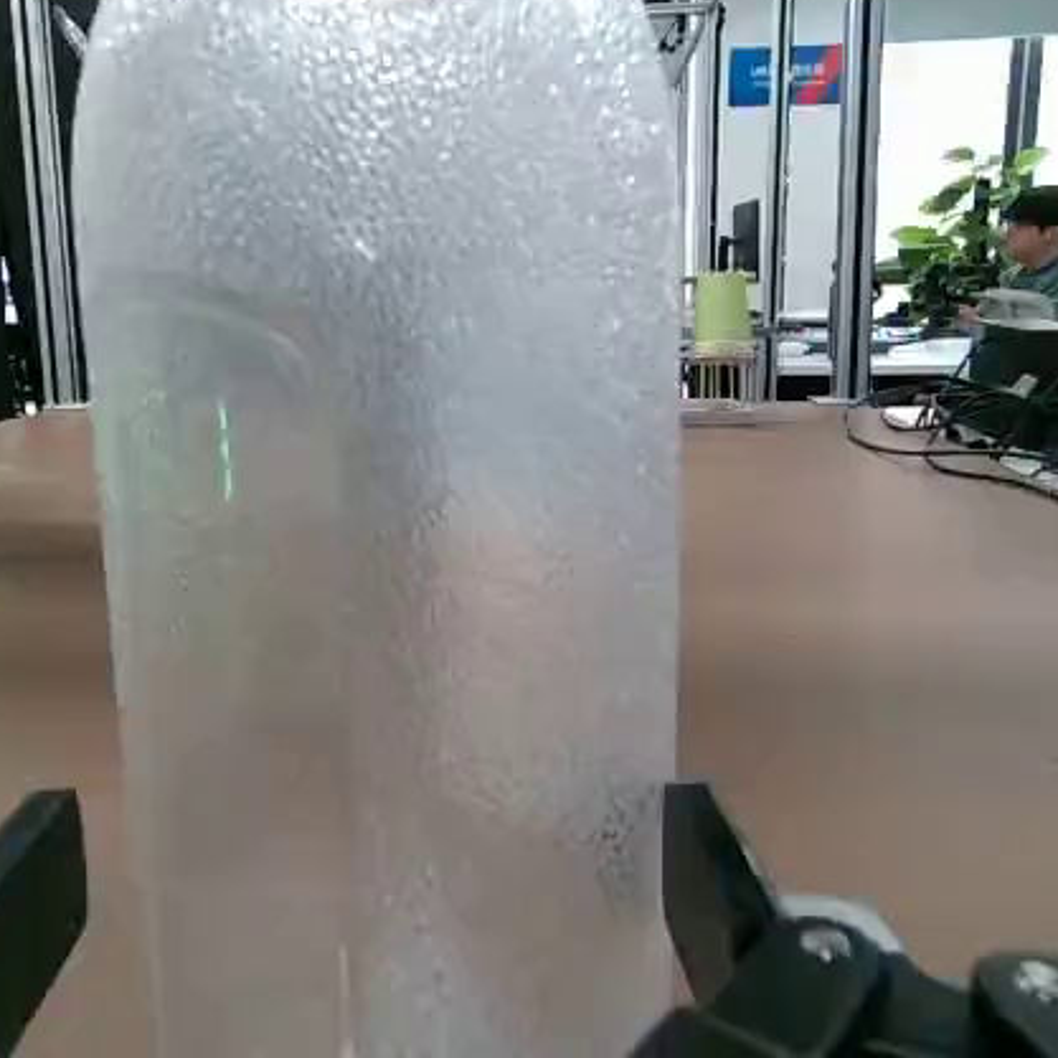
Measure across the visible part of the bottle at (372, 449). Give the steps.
Actual span ≈ 7.5 cm
Opposite edges: (97, 449), (676, 449)
Span in the image = 676 - 97 = 579 px
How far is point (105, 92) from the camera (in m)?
0.115
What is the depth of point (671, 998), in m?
0.150
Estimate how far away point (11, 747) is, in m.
0.383
